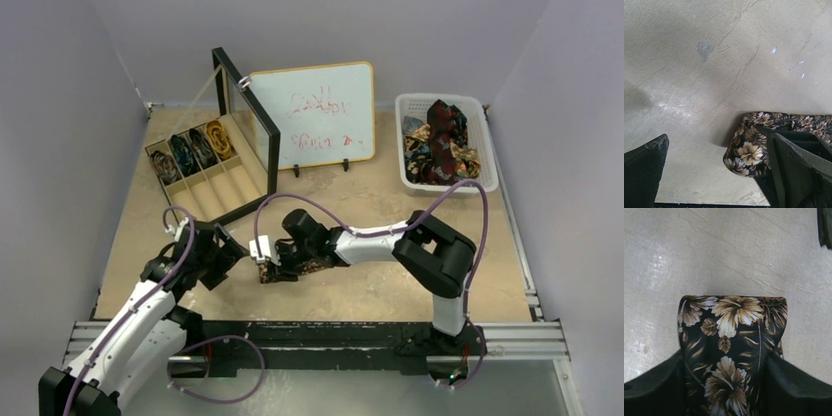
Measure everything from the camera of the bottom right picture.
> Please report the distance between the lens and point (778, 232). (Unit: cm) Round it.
That's 17 cm.
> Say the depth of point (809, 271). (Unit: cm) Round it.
Close to 17 cm.
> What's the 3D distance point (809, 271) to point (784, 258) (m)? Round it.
About 0.02 m.
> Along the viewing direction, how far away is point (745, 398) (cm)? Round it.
Around 11 cm.
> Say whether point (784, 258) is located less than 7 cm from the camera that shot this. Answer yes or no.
no
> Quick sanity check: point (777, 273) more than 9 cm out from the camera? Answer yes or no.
yes
